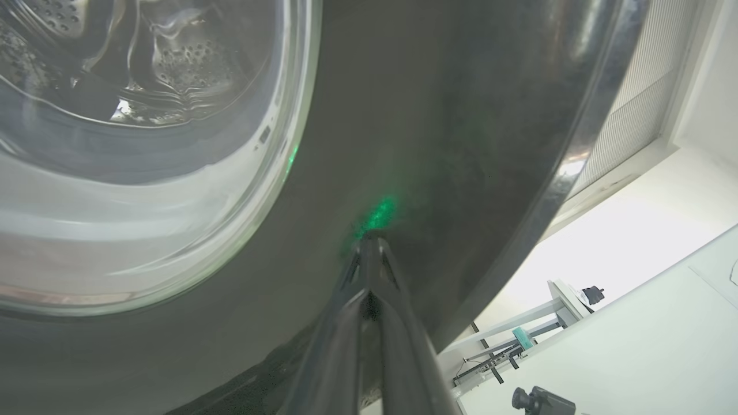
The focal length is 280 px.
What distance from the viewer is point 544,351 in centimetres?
104.6
